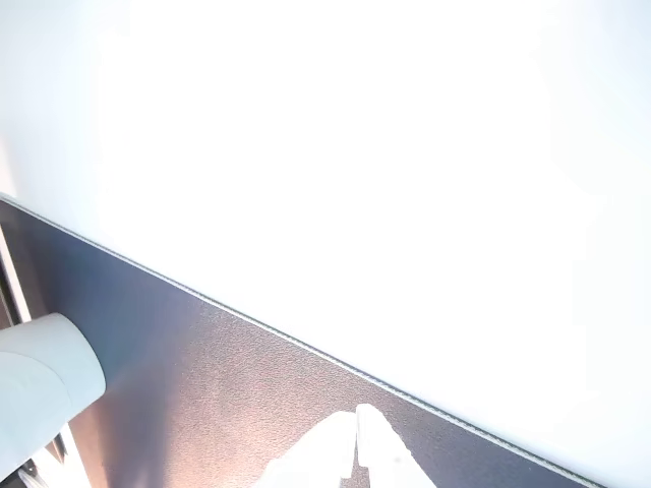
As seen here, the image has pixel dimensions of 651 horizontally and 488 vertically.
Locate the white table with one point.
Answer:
(407, 154)

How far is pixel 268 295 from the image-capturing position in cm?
15.8
